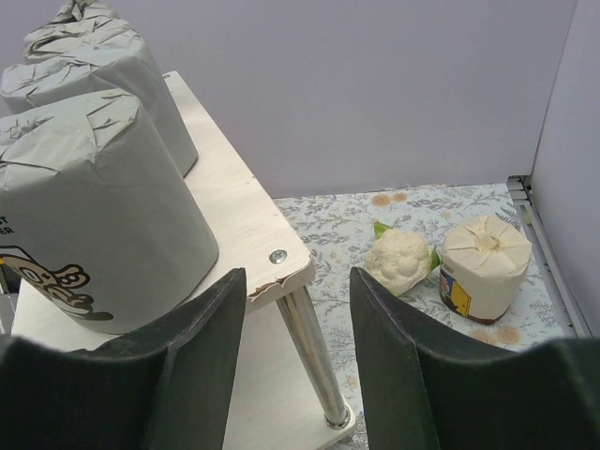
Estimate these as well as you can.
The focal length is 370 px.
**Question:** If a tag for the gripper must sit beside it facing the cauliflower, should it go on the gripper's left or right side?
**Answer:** Right

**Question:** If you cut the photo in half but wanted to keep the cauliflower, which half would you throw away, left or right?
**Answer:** Left

